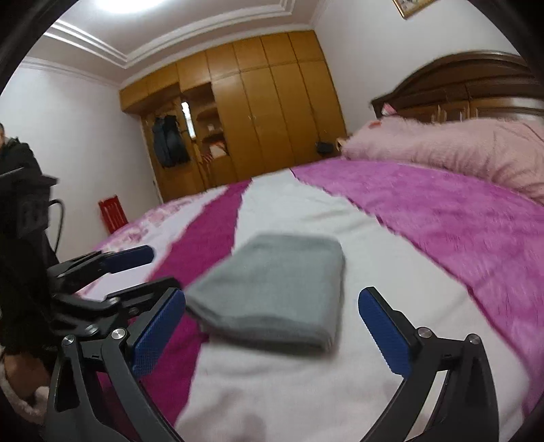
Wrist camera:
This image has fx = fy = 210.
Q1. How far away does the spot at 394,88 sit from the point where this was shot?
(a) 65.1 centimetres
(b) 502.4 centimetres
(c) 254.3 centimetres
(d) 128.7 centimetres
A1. (d) 128.7 centimetres

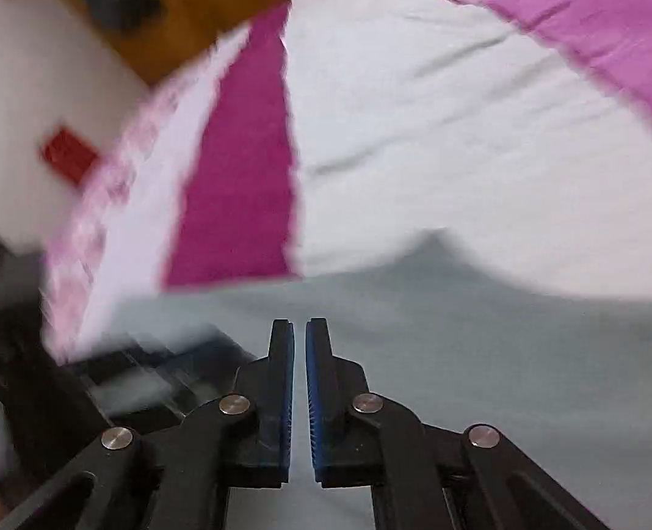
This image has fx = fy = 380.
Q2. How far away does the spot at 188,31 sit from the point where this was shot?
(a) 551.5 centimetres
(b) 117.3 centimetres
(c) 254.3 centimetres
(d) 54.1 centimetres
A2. (c) 254.3 centimetres

